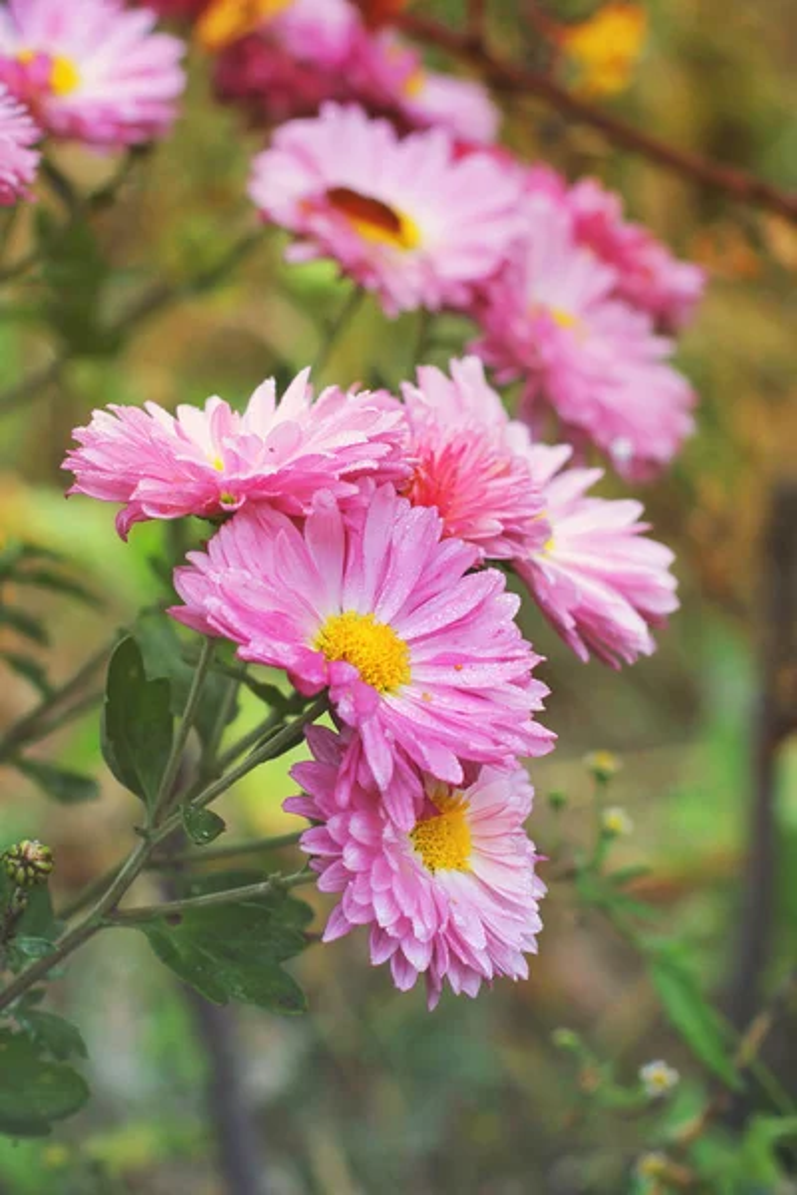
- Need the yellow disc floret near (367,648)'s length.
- 15 millimeters
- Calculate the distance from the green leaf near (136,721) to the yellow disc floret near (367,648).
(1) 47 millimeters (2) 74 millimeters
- 1
